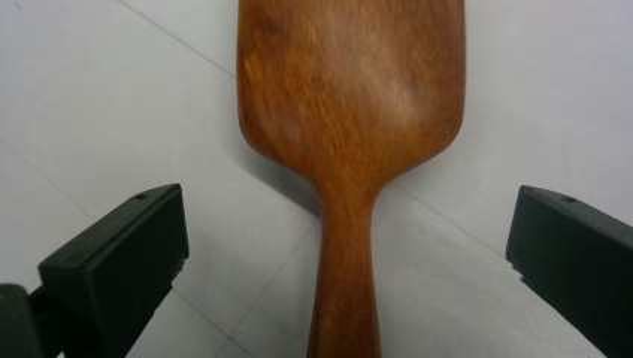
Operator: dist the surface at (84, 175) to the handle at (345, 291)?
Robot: Approximately 13.6cm.
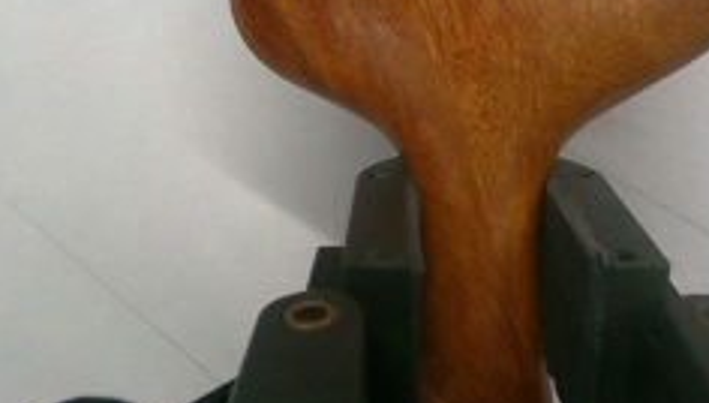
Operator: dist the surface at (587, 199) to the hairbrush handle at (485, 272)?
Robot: Approximately 1.7cm.
